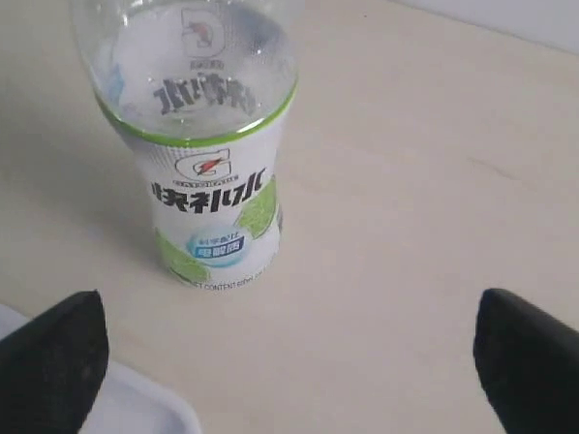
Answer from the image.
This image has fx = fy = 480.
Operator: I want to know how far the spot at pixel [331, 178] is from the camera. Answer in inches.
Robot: The spot at pixel [331, 178] sits about 12.7 inches away.
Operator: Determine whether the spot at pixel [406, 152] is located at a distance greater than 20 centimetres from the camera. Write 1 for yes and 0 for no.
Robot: 1
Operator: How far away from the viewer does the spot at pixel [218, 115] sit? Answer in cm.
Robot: The camera is 16.3 centimetres from the spot at pixel [218, 115].
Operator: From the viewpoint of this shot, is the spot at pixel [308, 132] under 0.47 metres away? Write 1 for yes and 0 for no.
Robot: 1
